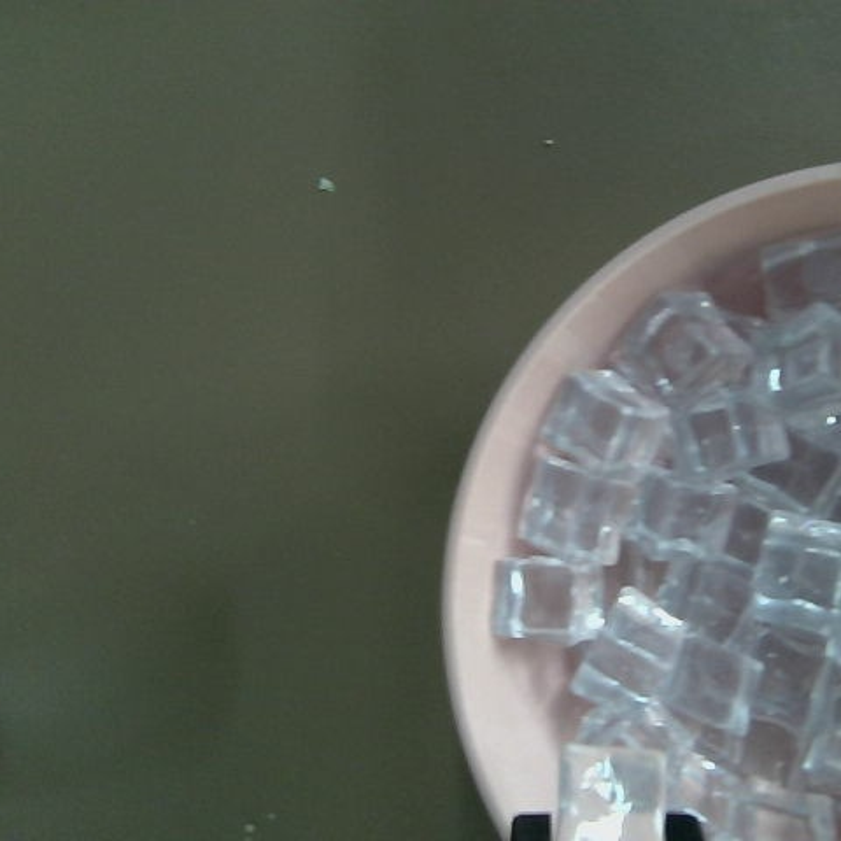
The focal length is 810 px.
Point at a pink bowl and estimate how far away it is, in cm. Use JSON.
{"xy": [515, 708], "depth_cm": 20.8}
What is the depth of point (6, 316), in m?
0.323
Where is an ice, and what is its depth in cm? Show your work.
Location: (545, 596)
Endpoints: (495, 597), (602, 602)
Span in pixels = √((602 - 495)² + (602 - 597)²) = 107 px
Physical span ≈ 2.9 cm
Distance = focal length × physical span / span in pixels = 810 × 2.9 / 107 = 22.0 cm
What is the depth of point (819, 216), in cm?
19.0
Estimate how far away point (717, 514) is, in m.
0.217
